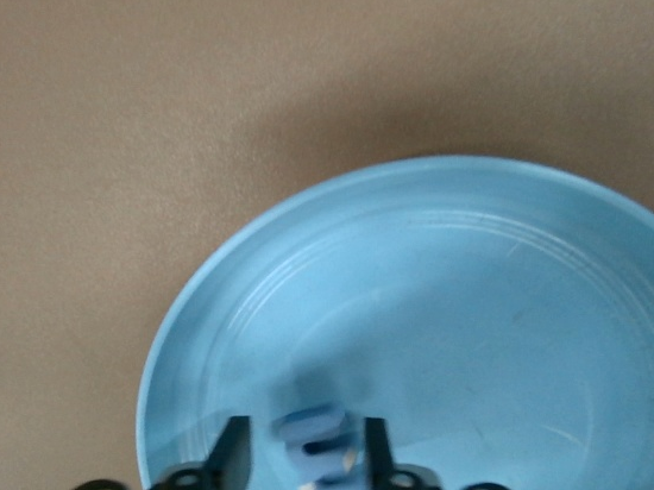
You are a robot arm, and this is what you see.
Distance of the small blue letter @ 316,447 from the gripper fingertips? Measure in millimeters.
roughly 6 millimeters
